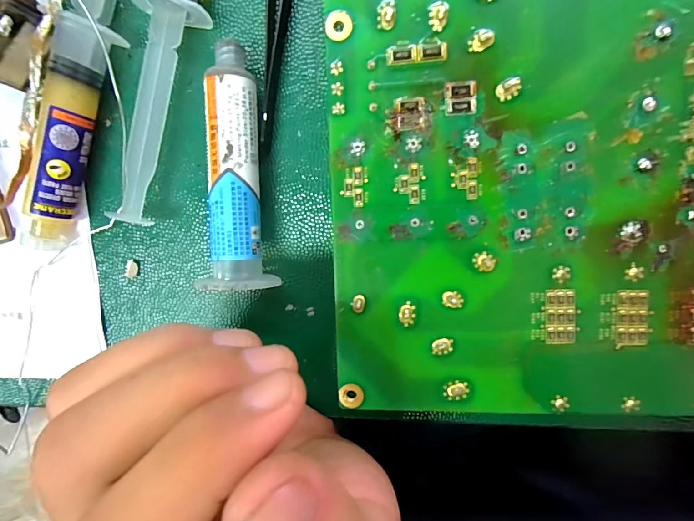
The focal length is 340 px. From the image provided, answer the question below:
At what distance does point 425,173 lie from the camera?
0.098 metres

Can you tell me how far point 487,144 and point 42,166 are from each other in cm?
15.8

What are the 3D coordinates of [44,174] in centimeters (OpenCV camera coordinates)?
(-11.6, -3.3, 13.2)

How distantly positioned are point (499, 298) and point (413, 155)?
0.048 metres

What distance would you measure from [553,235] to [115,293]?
171mm

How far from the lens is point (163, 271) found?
5.86 inches

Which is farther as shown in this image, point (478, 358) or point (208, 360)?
point (478, 358)

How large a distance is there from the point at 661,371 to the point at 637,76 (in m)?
0.080

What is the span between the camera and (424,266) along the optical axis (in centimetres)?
10.0

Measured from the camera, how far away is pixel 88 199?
0.148 m

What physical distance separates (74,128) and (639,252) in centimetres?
19.5

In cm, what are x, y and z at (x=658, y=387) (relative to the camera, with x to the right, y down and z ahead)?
(8.7, 3.5, 9.6)

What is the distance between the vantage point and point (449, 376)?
0.332 ft

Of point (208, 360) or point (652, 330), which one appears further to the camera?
point (652, 330)

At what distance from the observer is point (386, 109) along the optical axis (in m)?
0.097

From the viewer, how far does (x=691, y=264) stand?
0.092m

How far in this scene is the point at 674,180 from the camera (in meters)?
0.091

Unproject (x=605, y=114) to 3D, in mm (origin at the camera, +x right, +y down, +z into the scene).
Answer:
(69, -39, 91)

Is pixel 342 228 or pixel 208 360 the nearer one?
pixel 208 360

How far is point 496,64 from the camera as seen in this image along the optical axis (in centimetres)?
9.3

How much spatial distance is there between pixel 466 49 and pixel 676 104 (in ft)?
0.183
